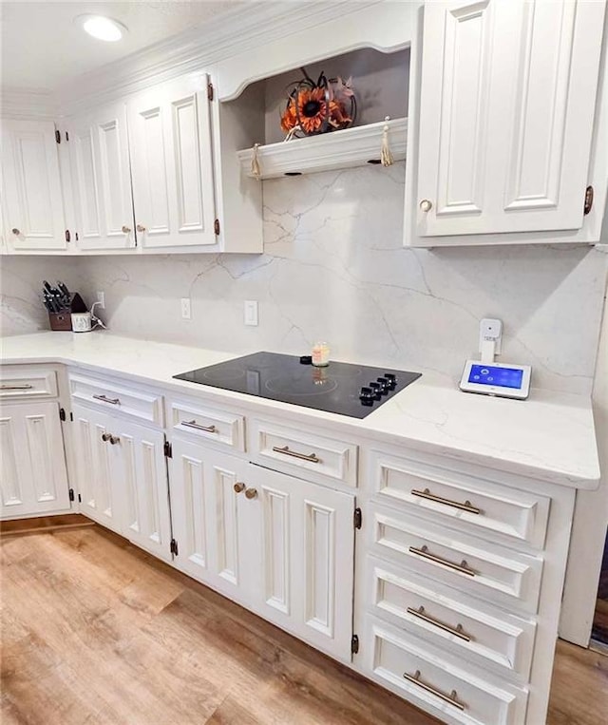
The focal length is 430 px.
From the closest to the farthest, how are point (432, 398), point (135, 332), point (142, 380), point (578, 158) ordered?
point (578, 158)
point (432, 398)
point (142, 380)
point (135, 332)

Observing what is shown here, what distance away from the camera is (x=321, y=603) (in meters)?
1.43

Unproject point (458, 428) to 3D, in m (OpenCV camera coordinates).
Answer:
(0.42, 0.18, 1.17)

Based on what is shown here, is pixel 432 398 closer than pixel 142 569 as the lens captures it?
Yes

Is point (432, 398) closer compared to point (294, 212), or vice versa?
point (432, 398)

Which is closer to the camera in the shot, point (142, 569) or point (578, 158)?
point (578, 158)

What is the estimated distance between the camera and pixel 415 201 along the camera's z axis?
4.34 ft

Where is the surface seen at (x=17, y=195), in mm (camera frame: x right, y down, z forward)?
(-1587, -926, 2400)

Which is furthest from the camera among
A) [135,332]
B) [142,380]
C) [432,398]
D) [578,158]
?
[135,332]

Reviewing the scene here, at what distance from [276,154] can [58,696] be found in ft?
6.78

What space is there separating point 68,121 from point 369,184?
5.69ft

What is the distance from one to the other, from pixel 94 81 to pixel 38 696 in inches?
101

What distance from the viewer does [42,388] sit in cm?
214

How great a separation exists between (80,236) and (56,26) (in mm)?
1009

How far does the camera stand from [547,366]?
1.46 m

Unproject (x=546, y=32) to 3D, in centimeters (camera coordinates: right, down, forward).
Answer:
(60, -82, 107)

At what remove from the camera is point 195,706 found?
4.55ft

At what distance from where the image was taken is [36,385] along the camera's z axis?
7.01 feet

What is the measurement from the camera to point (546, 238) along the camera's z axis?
45.9 inches

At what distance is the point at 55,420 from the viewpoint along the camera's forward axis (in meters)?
2.19

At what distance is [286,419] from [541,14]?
4.12 ft

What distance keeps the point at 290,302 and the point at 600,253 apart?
3.88ft

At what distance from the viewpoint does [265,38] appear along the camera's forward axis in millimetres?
1565
